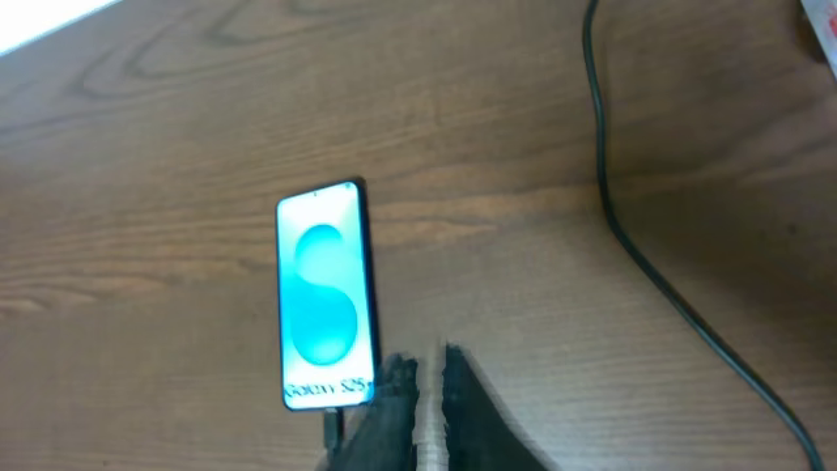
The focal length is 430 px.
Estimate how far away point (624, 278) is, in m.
0.249
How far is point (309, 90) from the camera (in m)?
0.363
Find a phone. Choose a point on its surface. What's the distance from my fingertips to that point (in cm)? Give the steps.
Where the fingertips would meet: pixel (413, 389), depth ≈ 9.5 cm
Phone: pixel (323, 246), depth ≈ 31.3 cm
Ahead = object depth - fingertip depth = 31.3 - 9.5 = 21.8 cm
Right of the fingertips ≈ -6.7 cm
Down from the fingertips ≈ -2.5 cm
Distance = √(ahead² + right² + down²) = √(21.8² + (-6.7)² + (-2.5)²) = 22.9 cm
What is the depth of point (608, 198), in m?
0.261
